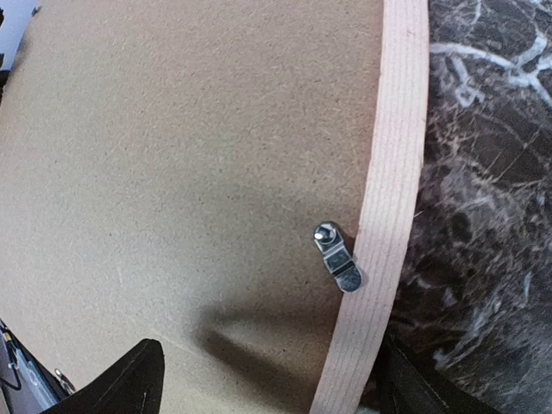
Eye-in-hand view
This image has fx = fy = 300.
point <275, 37> distance to camera: 10.9 centimetres
point <83, 103> camera range: 15.1 centimetres
est. distance point <171, 116> to point <98, 354>: 15.1 centimetres
